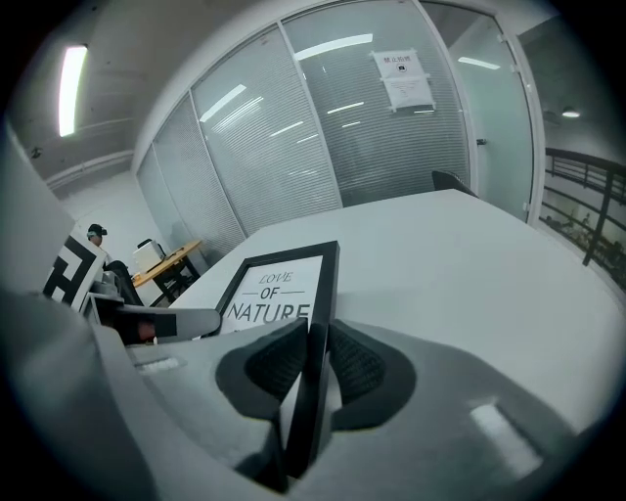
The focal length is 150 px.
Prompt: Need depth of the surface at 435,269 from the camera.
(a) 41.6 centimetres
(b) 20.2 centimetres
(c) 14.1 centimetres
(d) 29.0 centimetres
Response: b

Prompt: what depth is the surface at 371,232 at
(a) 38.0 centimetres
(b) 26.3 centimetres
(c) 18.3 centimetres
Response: a

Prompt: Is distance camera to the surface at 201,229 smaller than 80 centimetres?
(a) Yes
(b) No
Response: b

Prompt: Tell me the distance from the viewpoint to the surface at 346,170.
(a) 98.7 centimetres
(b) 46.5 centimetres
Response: a

